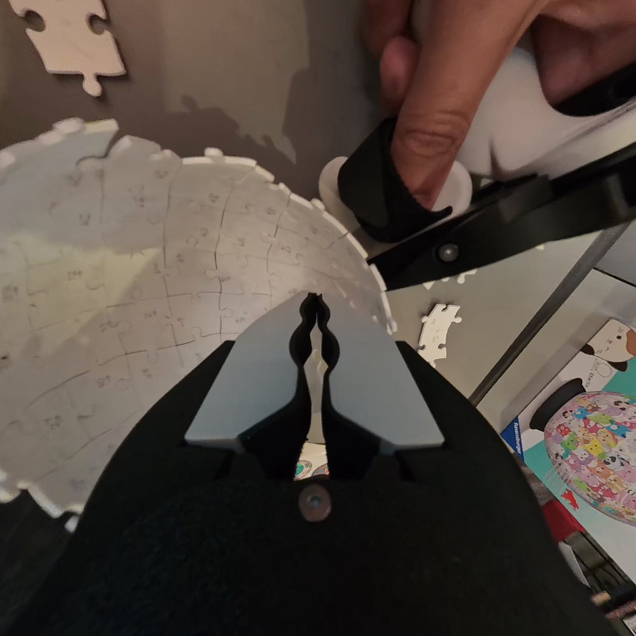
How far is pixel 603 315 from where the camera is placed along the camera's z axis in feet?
0.91

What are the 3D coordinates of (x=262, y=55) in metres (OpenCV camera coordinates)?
(-0.024, -0.112, 0.114)

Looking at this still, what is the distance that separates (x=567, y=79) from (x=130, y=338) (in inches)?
7.33

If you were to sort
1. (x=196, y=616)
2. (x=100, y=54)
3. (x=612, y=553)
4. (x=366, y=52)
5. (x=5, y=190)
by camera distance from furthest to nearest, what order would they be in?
(x=612, y=553) > (x=366, y=52) > (x=100, y=54) > (x=5, y=190) > (x=196, y=616)

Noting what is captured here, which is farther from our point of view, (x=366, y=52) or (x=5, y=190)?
(x=366, y=52)

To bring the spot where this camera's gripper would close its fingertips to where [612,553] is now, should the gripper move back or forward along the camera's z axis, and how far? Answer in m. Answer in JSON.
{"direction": "forward", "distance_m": 0.110}

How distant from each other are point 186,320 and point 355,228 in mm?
101

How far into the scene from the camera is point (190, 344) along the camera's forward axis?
0.15m

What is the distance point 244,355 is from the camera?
0.286 feet

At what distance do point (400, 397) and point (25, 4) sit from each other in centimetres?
18.0

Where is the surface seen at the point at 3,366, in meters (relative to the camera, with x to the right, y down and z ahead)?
(-0.099, 0.015, 0.084)

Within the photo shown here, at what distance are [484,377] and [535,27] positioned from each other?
0.28 metres

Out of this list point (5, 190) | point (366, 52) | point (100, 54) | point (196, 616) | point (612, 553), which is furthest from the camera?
point (612, 553)

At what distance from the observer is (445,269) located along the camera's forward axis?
0.287ft

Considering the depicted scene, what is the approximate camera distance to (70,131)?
6.6 cm

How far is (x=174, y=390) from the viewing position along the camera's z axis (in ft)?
0.25

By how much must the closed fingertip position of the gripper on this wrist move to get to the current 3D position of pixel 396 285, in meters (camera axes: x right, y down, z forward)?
(0.032, -0.003, -0.036)

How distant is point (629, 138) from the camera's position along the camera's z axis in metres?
0.06

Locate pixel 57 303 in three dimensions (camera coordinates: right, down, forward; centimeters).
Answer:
(-9.4, -0.5, 9.6)

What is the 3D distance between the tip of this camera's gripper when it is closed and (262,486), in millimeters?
102

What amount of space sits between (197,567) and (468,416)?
0.07m

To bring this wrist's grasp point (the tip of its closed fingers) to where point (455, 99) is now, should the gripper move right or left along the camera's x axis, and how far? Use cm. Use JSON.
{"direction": "right", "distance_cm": 3.7}

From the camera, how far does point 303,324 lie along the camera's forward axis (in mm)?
102

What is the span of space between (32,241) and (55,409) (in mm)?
57

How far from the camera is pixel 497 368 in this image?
28.1cm

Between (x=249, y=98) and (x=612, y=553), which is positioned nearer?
(x=249, y=98)
